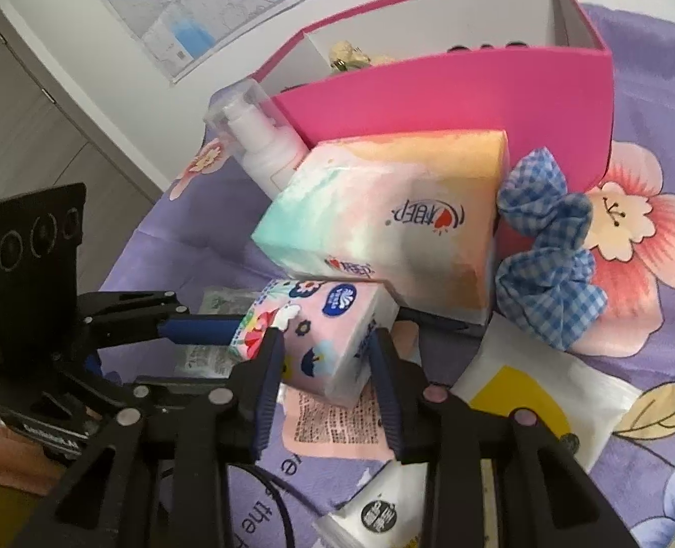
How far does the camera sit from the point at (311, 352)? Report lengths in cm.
11.9
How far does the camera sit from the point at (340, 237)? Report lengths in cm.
13.7
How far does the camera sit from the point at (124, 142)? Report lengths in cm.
109.6
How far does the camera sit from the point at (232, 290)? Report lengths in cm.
23.8
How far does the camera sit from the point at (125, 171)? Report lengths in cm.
115.2
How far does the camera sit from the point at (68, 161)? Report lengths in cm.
90.9
